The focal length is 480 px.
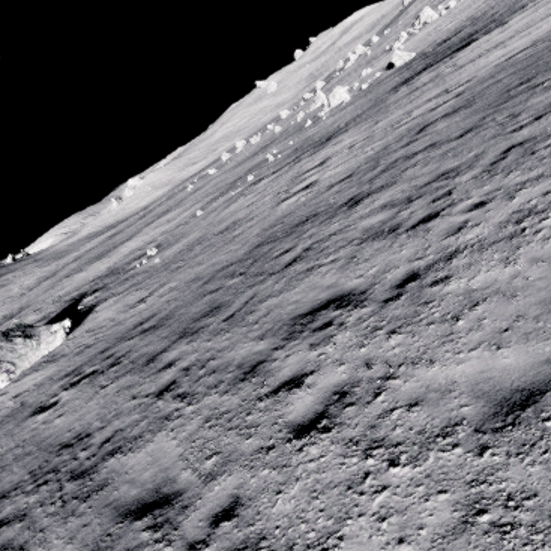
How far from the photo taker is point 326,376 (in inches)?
257

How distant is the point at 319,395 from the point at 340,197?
8.53 metres

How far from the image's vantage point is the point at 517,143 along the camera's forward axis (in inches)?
383

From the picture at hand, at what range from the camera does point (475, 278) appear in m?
6.61

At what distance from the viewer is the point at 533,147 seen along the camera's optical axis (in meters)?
9.10

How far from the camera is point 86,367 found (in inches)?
547

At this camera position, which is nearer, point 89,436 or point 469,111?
point 89,436

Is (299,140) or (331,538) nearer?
(331,538)

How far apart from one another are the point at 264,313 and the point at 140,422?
10.1 feet

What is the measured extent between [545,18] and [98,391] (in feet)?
69.4

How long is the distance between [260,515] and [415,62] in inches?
1435

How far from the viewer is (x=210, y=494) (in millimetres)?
5715

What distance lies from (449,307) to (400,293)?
101cm

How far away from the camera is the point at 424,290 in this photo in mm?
7035

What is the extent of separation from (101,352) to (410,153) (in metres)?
10.7

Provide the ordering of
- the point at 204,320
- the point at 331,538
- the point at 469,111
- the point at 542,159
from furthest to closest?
1. the point at 469,111
2. the point at 204,320
3. the point at 542,159
4. the point at 331,538

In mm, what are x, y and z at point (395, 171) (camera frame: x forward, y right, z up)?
(12774, 2989, 2704)

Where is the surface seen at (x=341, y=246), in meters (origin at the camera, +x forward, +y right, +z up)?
(10.28, 1.30, 0.63)

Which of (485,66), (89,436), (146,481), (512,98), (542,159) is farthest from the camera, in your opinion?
(485,66)

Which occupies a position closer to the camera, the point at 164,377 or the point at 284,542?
the point at 284,542

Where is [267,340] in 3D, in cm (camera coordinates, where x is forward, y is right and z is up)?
(842, -18, -108)

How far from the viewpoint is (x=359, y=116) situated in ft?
88.2

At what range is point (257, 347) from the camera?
8.39 metres
